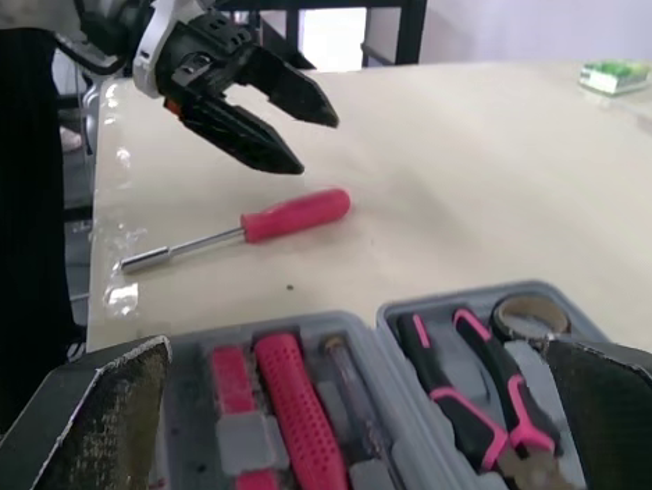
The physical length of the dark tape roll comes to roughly 4.6 cm.
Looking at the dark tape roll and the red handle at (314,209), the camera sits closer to the dark tape roll.
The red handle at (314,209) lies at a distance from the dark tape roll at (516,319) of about 16.5 cm.
